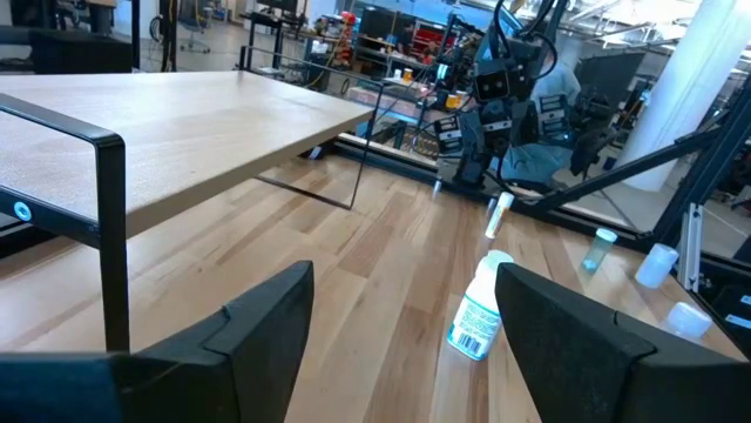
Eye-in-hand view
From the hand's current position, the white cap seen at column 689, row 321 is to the right.
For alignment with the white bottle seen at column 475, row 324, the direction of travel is right.
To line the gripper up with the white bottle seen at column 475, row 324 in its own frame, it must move 5.8 inches down.
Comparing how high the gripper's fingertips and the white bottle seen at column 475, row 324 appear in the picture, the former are higher.
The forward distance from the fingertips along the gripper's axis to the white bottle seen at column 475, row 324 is 7.2 inches.
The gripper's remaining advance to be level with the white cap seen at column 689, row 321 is 8.8 inches.
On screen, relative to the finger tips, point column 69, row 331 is lower.
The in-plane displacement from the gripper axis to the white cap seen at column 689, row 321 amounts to 11.9 inches right and 6.9 inches down.
